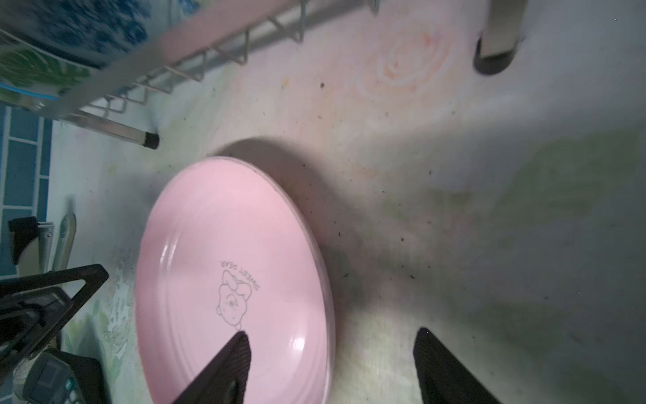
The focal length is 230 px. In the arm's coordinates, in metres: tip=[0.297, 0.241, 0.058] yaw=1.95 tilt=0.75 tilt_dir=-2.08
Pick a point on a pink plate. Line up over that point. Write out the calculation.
Pink plate: pixel (232, 272)
Where the gripper would land: (364, 310)
Gap right in the image: about -0.111 m
Gap up in the image: about 0.012 m
Image right, in the arm's axes = (cos(yaw), sin(yaw)) = (cos(1.95), sin(1.95)) = (-0.370, 0.929)
Image up, in the arm's axes = (-sin(yaw), cos(yaw)) = (-0.929, -0.370)
Move = gap right * image right + gap up * image up = -0.111 * (-0.370, 0.929) + 0.012 * (-0.929, -0.370) = (0.030, -0.108) m
Target = tip + move = (0.297, 0.241) + (0.030, -0.108) = (0.327, 0.133) m
Length of the move = sqrt(0.030^2 + (-0.108)^2) = 0.112 m
Lined up already (within 0.02 m)? 0.112 >= 0.02, so no
